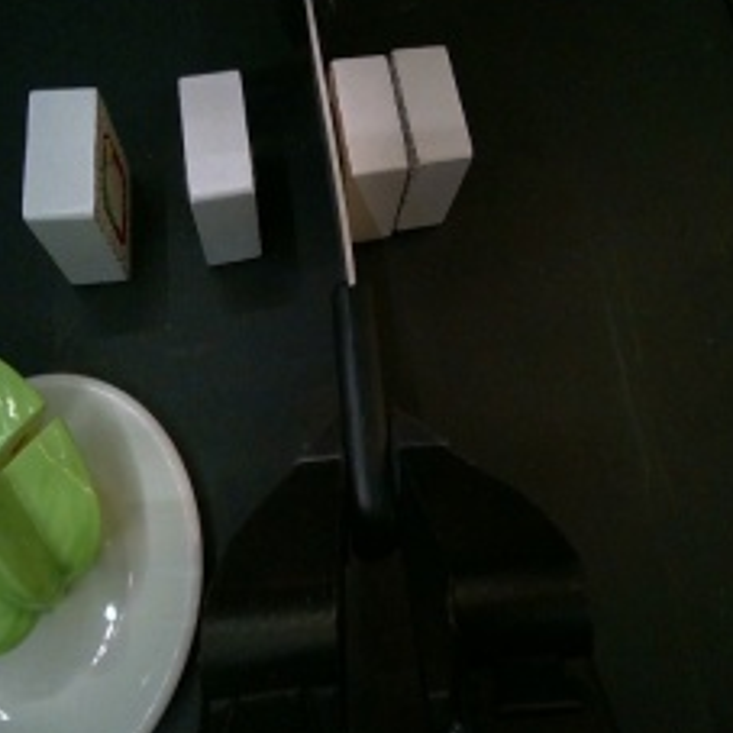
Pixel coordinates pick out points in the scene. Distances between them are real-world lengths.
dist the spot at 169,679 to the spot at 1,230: 12.8 cm
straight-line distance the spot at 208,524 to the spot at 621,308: 16.1 cm
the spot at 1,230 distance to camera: 17.2 cm
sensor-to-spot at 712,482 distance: 18.4 cm
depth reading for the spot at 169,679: 14.2 cm
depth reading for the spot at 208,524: 16.0 cm
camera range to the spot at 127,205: 17.7 cm
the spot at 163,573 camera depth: 15.0 cm
